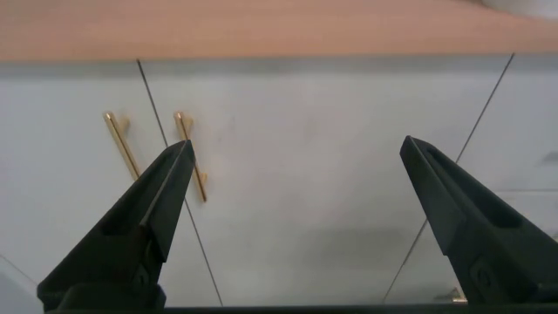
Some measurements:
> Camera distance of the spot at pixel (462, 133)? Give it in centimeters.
34.3 centimetres.
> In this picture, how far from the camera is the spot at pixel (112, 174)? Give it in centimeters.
39.2 centimetres.
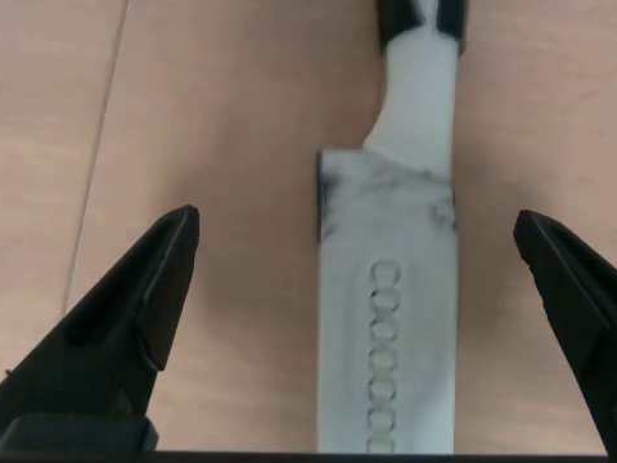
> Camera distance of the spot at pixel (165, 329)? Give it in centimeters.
10.1 centimetres.
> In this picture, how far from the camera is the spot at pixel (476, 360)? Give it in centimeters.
13.4 centimetres.
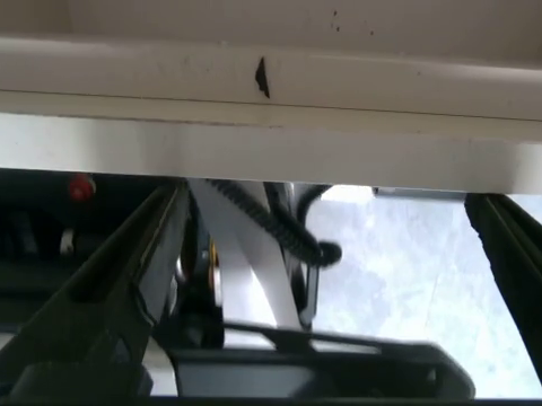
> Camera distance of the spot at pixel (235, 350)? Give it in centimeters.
28.8 centimetres.
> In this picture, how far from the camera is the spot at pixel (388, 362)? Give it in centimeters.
27.3 centimetres.
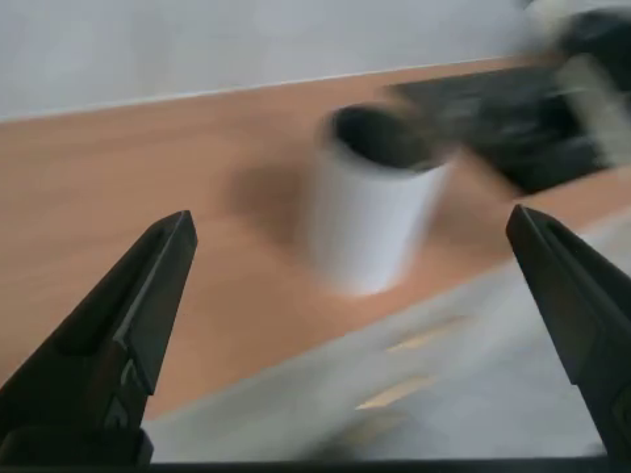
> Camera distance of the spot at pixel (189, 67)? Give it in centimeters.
80.5 centimetres.
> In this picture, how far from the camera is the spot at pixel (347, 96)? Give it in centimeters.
91.3 centimetres.
